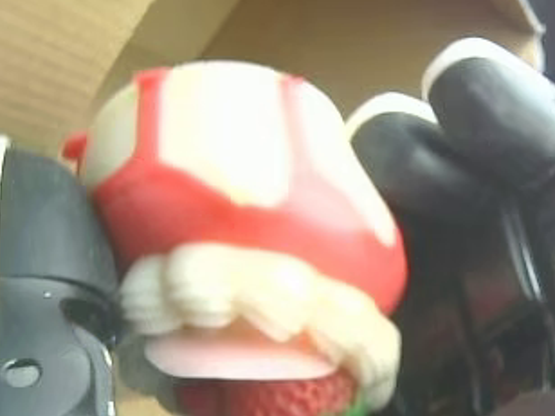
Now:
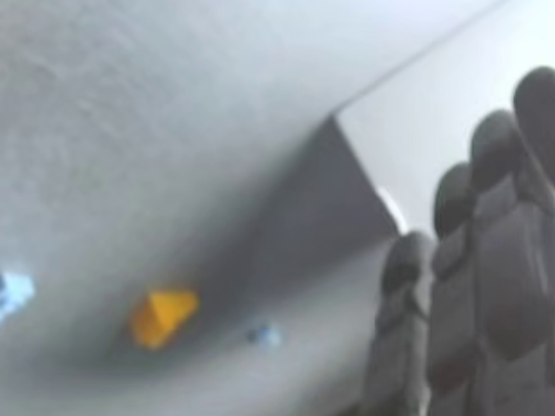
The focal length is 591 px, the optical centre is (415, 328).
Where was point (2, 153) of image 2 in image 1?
out of view
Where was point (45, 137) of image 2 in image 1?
out of view
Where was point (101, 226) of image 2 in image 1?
out of view
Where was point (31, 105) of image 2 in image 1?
out of view
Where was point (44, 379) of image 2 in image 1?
out of view
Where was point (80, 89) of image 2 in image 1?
out of view
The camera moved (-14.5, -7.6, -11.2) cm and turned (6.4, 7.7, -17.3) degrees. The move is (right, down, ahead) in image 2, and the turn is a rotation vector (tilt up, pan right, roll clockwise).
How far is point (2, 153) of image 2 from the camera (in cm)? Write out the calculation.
Same point in image 1: out of view, so can't triangulate
Depth by eye ≈ 22.9 cm
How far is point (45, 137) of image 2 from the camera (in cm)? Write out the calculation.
Same point in image 1: out of view, so can't triangulate
Depth by eye ≈ 23.2 cm
